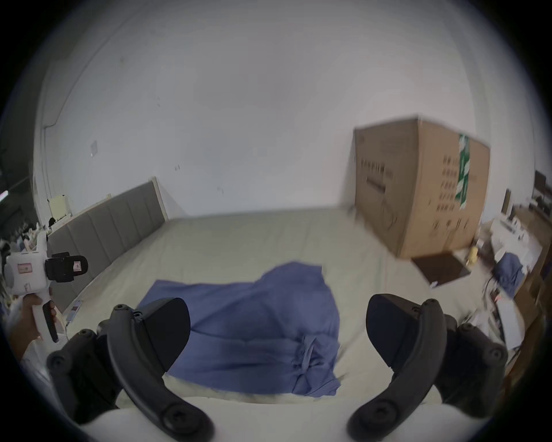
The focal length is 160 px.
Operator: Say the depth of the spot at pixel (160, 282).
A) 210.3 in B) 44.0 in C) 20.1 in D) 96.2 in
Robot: C
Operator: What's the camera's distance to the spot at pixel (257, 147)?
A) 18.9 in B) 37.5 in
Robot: B
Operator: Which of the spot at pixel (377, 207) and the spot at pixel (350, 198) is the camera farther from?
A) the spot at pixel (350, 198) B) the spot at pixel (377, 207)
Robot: A
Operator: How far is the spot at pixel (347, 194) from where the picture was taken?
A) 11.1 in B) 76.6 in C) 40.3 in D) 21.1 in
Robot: C
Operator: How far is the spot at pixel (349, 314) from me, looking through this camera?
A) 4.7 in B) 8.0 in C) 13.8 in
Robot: C
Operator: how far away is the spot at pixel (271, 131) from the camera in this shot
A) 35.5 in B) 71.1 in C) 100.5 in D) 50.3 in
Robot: A
